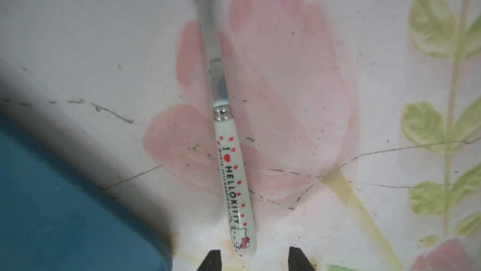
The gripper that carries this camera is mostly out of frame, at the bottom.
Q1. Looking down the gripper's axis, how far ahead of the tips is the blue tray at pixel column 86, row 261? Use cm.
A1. 1.1 cm

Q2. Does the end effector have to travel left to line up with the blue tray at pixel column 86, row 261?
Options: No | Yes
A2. Yes

